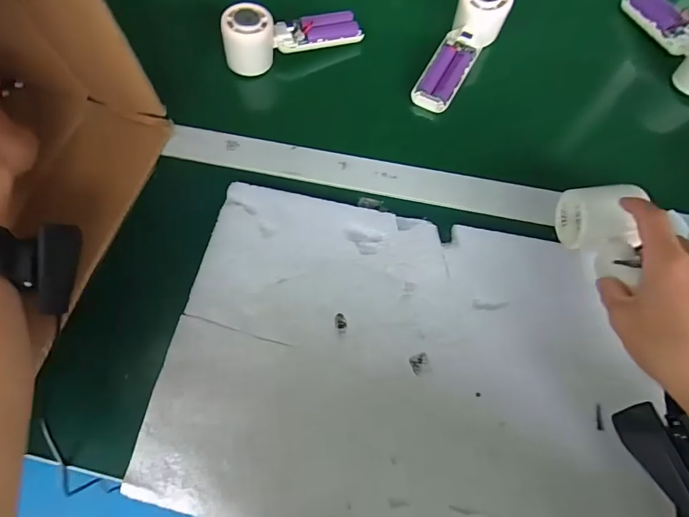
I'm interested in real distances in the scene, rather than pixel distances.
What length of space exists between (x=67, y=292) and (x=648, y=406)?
44.4 centimetres

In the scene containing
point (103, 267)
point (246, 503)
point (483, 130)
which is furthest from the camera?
point (483, 130)

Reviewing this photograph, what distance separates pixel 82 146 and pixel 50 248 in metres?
0.165

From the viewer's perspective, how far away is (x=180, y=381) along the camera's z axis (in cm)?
32.6

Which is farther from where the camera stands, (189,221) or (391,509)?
(189,221)

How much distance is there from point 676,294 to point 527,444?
15.2cm

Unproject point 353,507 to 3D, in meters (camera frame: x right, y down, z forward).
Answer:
(0.005, 0.186, 0.304)

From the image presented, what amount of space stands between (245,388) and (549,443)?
247 millimetres

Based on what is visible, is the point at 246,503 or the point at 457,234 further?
the point at 457,234

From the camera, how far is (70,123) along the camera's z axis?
41.8 centimetres

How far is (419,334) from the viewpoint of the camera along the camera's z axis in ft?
1.160

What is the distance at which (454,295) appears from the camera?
36.7cm

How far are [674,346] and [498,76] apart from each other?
1.931 ft

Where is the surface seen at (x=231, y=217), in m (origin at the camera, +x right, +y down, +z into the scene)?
(-0.112, -0.040, 0.381)

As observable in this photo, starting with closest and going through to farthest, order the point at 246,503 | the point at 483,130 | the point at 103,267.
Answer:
the point at 246,503 < the point at 103,267 < the point at 483,130

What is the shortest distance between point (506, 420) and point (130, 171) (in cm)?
42.2

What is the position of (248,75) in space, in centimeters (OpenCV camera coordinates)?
(-11.7, -22.0, 46.4)

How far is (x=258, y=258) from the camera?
36.7 centimetres

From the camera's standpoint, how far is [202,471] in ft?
1.003

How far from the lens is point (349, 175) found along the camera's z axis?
1.374 ft

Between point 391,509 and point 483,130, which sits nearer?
point 391,509

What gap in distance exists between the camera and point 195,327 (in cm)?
34.0

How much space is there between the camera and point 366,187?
1.366 feet
